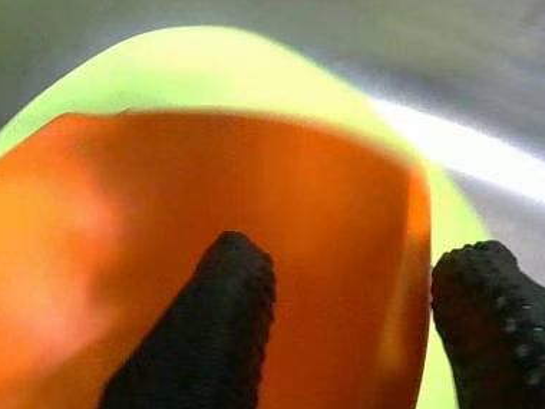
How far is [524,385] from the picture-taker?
0.06m

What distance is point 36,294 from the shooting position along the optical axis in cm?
19.0

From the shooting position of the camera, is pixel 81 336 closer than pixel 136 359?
No

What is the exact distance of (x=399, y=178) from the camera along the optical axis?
0.378 feet

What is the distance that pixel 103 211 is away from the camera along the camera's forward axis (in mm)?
189

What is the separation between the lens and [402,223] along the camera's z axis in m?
0.11

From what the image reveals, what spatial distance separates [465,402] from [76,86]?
217 mm

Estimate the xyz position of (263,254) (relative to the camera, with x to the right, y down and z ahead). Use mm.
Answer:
(-1, 8, 96)

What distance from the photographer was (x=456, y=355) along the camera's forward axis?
0.278 ft

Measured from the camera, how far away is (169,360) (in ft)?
0.22

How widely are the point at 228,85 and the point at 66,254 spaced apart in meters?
0.11

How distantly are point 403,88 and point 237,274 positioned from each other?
0.20m

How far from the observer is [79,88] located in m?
0.25

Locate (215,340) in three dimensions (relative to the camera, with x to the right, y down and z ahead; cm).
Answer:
(-0.7, 1.7, 7.0)

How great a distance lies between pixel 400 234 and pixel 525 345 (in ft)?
0.14

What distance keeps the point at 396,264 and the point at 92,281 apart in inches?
4.61

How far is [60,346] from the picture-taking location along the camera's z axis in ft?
0.60

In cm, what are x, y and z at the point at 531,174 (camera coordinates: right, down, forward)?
(13.1, -1.5, 27.8)

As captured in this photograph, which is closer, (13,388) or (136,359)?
(136,359)
